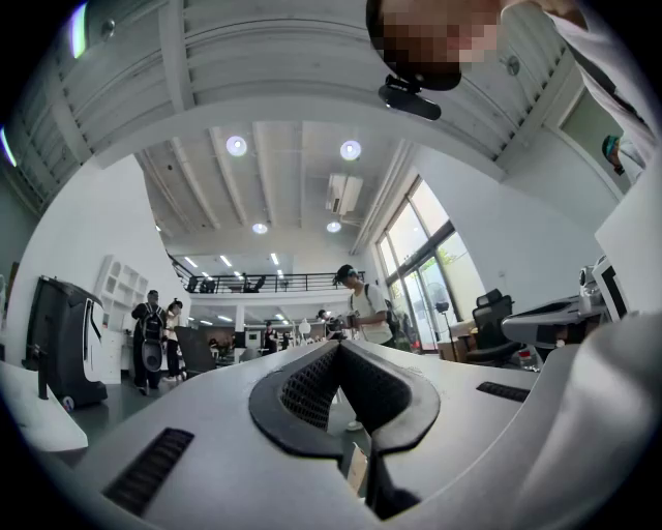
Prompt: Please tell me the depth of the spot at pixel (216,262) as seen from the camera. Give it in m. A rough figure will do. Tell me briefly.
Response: Roughly 5.8 meters from the viewpoint.

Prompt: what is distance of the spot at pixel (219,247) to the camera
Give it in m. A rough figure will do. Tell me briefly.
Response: Estimated at 5.6 meters.

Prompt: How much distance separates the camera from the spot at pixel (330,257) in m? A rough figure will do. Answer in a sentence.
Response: It's roughly 6.5 meters from the lens.

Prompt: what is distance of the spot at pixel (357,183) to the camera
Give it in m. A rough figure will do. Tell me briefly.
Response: 4.4 meters from the camera.

